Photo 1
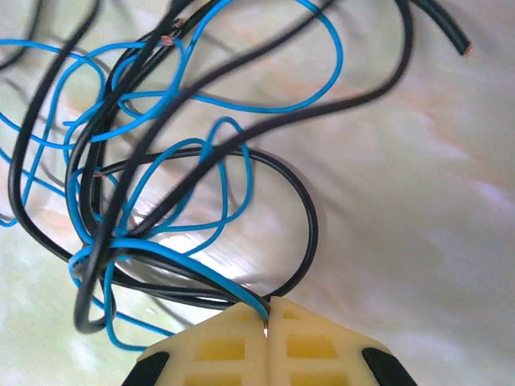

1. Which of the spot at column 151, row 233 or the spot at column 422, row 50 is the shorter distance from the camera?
The spot at column 422, row 50
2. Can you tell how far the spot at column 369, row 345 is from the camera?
Approximately 6.5 centimeters
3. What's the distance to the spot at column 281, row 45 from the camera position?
Approximately 11.0 centimeters
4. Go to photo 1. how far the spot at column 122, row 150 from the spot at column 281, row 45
Approximately 7.3 centimeters
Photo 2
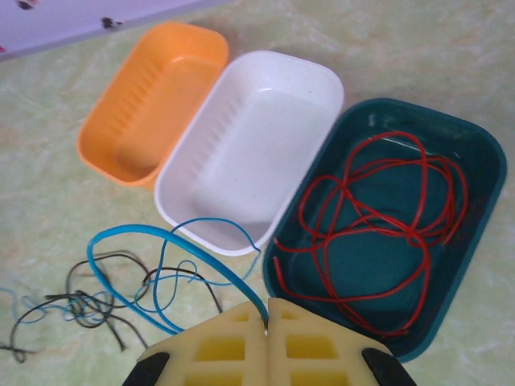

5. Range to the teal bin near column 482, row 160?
Approximately 30.3 centimeters
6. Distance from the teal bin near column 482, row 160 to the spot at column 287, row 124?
Approximately 22.6 centimeters
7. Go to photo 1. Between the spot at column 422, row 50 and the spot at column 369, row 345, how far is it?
Approximately 9.2 centimeters
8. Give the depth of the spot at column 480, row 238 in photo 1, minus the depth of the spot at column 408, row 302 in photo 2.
-21.8 centimeters
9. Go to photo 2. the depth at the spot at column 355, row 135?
Approximately 37.5 centimeters
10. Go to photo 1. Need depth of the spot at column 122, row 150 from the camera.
Approximately 12.4 centimeters
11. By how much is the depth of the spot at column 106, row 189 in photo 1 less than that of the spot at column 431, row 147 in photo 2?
22.5 centimeters
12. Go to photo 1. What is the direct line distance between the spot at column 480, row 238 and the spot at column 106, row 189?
Approximately 13.6 centimeters
